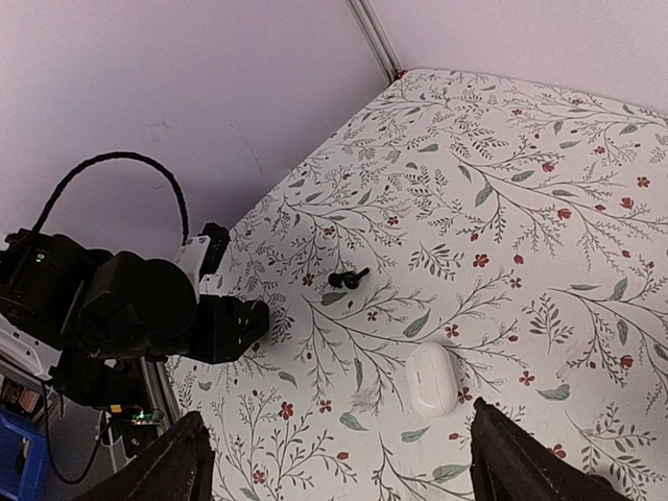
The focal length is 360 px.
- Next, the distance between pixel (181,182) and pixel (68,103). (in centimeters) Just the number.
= 24.9
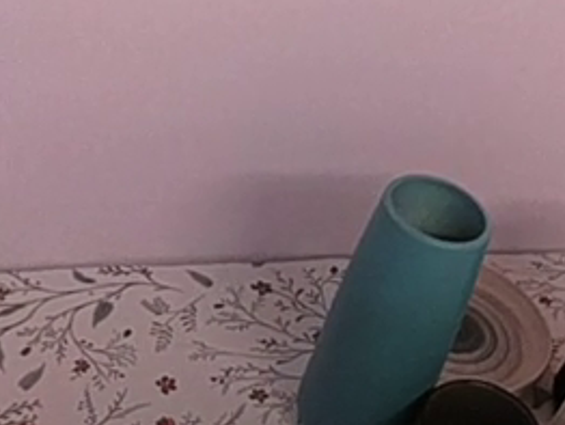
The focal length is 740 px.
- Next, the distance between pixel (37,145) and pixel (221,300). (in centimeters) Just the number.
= 21.0
